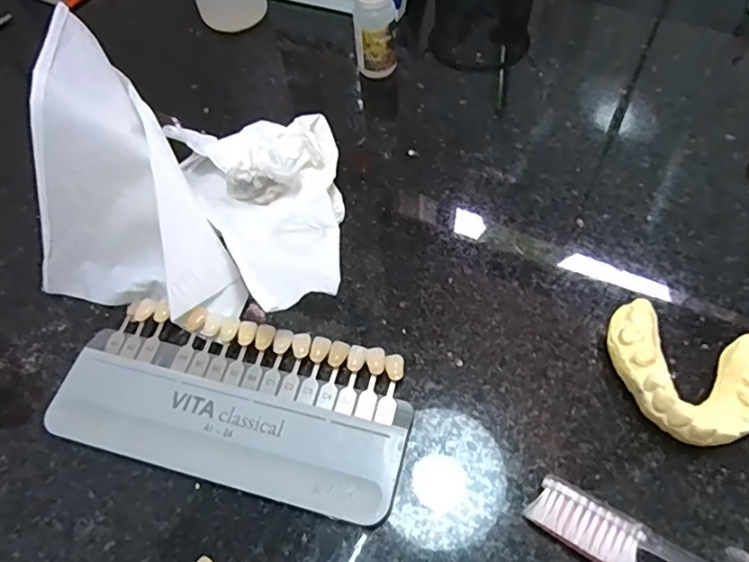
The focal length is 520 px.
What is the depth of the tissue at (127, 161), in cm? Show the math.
Opposite edges: (34, 155), (339, 155)
Actual size ~ 14.2 cm
Size in pixels = 339 - 34 = 305 px
Depth = focal length * actual size / size in pixels = 520 * 14.2 / 305 = 24.2 cm
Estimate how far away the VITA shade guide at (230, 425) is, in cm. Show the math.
Opposite edges: (73, 362), (406, 446)
Actual size ~ 14.4 cm
Size in pixels = sqrt((406 - 73)**2 + (446 - 362)**2) = 343 px
Depth = focal length * actual size / size in pixels = 520 * 14.4 / 343 = 21.8 cm
